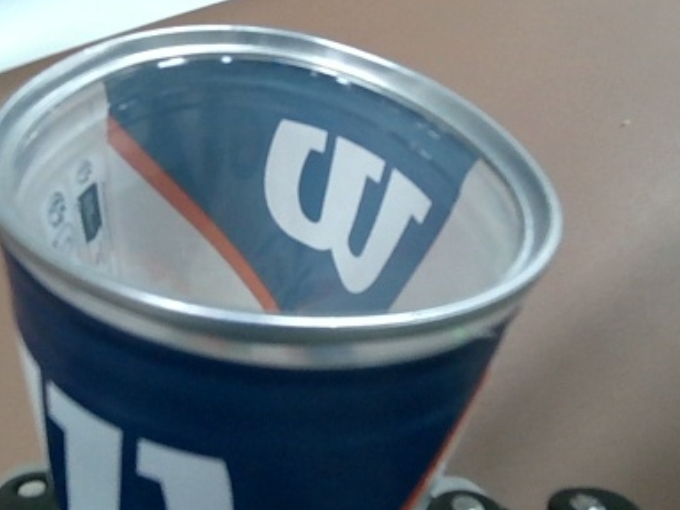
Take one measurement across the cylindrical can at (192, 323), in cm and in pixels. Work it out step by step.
Real span: about 6.5 cm
Opposite edges: (18, 323), (507, 323)
Span in pixels = 507 - 18 = 489 px
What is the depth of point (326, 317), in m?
0.077
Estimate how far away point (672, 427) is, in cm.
36.1
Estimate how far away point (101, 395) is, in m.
0.081
